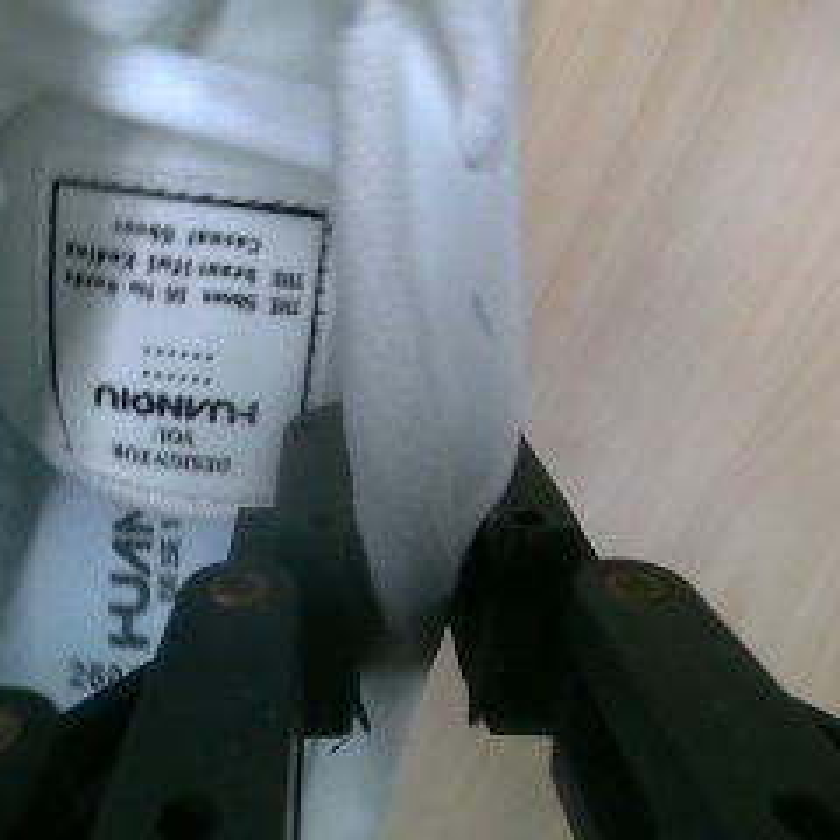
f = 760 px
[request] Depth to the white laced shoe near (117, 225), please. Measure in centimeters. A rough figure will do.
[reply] The camera is 12 cm from the white laced shoe near (117, 225).
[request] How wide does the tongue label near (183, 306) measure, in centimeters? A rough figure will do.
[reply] About 5 cm across.
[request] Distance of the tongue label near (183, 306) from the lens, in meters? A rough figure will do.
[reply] The tongue label near (183, 306) sits about 0.12 m away.
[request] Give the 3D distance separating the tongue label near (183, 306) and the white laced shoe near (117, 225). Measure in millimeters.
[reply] That's roughly 16 mm.
